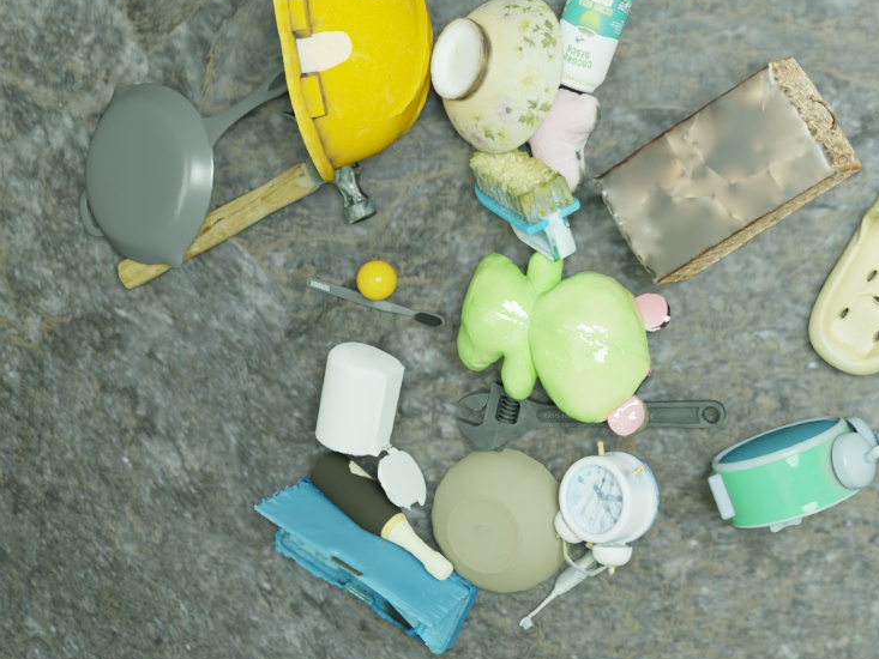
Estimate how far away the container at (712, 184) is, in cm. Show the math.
Endpoints: (625, 240), (830, 106)
Real size: about 20.5 cm
Size in pixels = sqrt((830 - 625)^2 + (240 - 106)^2) = 245 px
Focal length: about 1100 px
Depth = focal length * real size / size in pixels = 1100 * 20.5 / 245 = 92.0 cm
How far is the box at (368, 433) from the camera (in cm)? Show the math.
Endpoints: (365, 344), (397, 506)
Real size: about 16.9 cm
Size in pixels = sqrt((397 - 365)^2 + (506 - 344)^2) = 165 px
Depth = focal length * real size / size in pixels = 1100 * 16.9 / 165 = 112.7 cm
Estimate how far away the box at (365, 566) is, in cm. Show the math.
Endpoints: (266, 497), (462, 624)
Real size: about 24.4 cm
Size in pixels = sqrt((462 - 266)^2 + (624 - 497)^2) = 234 px
Depth = focal length * real size / size in pixels = 1100 * 24.4 / 234 = 114.7 cm
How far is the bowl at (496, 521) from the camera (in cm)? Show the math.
Endpoints: (503, 449), (503, 593)
Real size: about 14.5 cm
Size in pixels = 593 - 449 = 144 px
Depth = focal length * real size / size in pixels = 1100 * 14.5 / 144 = 110.8 cm
